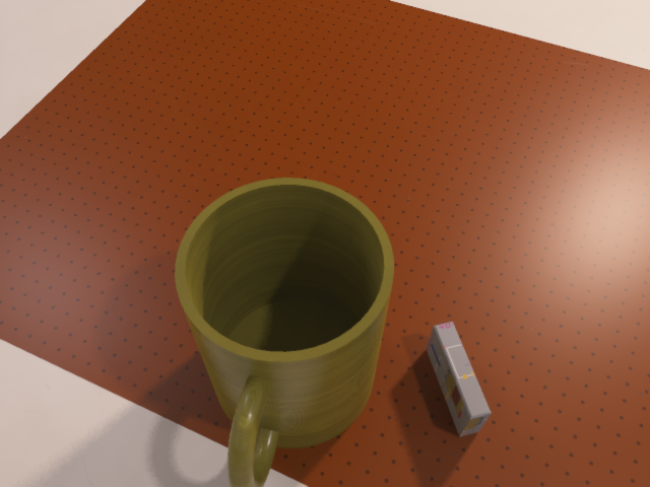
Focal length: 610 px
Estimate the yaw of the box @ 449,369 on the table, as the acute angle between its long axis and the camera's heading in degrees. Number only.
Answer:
15
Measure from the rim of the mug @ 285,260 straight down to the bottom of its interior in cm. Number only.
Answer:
10.2
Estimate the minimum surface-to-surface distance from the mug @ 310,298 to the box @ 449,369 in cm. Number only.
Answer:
3.0
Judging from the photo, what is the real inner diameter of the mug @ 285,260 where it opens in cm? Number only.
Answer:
8.0
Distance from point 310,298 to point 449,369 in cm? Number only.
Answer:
8.9
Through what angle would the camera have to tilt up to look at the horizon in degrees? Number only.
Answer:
55
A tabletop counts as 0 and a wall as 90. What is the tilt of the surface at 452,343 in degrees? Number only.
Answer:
0
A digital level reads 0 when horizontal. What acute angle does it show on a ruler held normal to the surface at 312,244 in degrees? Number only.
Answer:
0
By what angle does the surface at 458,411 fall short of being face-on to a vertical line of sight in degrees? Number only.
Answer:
90
